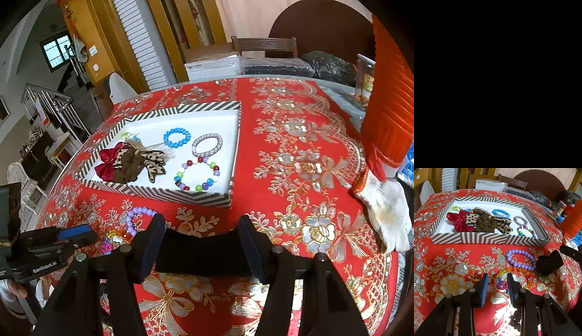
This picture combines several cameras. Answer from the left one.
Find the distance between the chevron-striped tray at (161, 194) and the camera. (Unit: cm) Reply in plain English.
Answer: Measured from the camera, the chevron-striped tray at (161, 194) is 20.8 cm away.
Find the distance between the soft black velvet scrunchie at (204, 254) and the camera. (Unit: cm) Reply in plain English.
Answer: Measured from the camera, the soft black velvet scrunchie at (204, 254) is 14.8 cm away.
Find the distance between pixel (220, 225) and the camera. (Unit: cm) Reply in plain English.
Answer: Measured from the camera, pixel (220, 225) is 18.6 cm away.
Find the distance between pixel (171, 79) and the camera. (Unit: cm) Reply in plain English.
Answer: Measured from the camera, pixel (171, 79) is 113.5 cm away.
